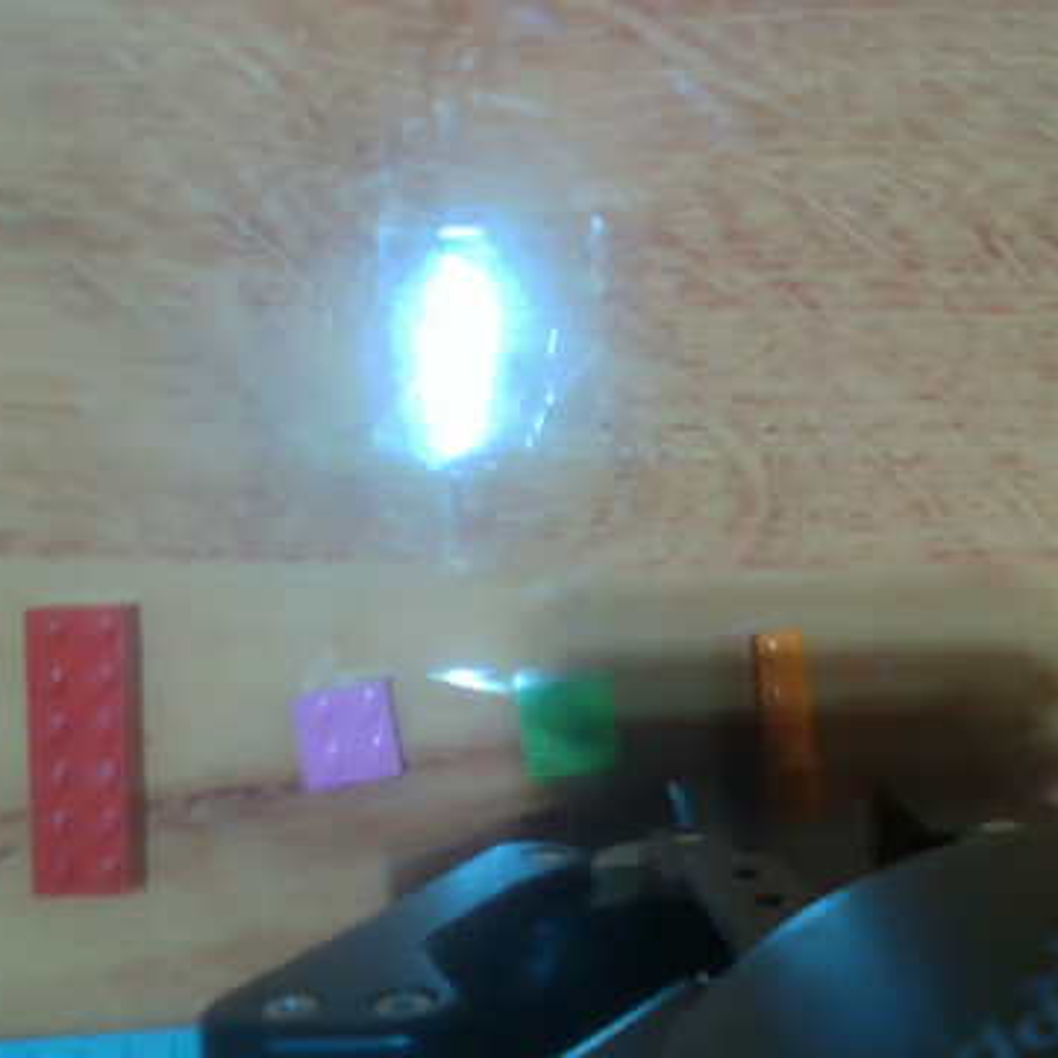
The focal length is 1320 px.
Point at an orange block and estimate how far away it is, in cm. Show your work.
Position in the image: (783, 715)
Edge pixels: (776, 632), (796, 822)
Size in pixels = √((796 - 776)² + (822 - 632)²) = 191 px
True size ≈ 3.5 cm
Depth = focal length × true size / size in pixels = 1320 × 3.5 / 191 = 24.2 cm
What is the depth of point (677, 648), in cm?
23.7
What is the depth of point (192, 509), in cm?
23.2
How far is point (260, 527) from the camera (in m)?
0.232
